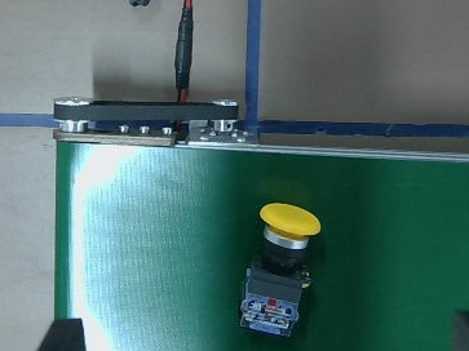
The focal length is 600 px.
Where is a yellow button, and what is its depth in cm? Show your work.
Pixel: (292, 221)
Endpoints: (261, 209), (318, 232)
Apparent span = sqrt((318 - 261)**2 + (232 - 209)**2) = 61 px
Actual span ~ 3.9 cm
Distance from the camera = focal length * actual span / apparent span = 600 * 3.9 / 61 = 38.4 cm
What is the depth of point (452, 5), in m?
0.441
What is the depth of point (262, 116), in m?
0.455
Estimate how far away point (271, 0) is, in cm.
44.4
